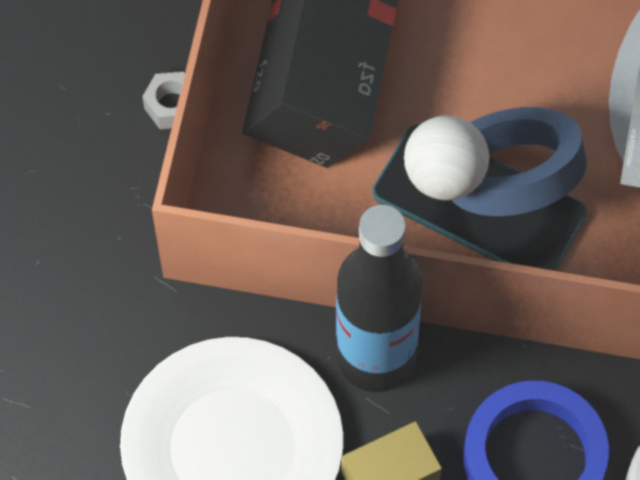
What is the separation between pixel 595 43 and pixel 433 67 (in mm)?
132

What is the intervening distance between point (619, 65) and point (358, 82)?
224 millimetres

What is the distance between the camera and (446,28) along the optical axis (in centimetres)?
183.3

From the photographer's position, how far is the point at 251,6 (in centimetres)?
184.2

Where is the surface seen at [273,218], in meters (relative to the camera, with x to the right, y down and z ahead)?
(-0.036, -0.017, 1.763)

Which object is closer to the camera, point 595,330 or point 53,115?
point 595,330

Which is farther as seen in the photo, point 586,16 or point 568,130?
point 586,16

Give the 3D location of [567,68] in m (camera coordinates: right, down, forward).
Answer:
(0.197, -0.137, 1.817)

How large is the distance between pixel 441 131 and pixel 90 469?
35.9cm

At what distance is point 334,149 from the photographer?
1.747 meters

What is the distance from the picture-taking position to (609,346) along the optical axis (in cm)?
170.4

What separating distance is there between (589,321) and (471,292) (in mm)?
90

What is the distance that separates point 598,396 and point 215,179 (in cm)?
34.1

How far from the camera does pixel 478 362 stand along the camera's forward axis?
1.715 meters

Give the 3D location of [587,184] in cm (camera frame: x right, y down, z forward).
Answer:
(20.8, -4.3, 177.3)

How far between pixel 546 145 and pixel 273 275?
0.238 m

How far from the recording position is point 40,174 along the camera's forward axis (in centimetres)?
178.3

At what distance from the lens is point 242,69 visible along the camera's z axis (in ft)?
5.965

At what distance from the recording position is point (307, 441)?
1680 millimetres

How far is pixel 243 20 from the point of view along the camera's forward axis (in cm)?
183.7
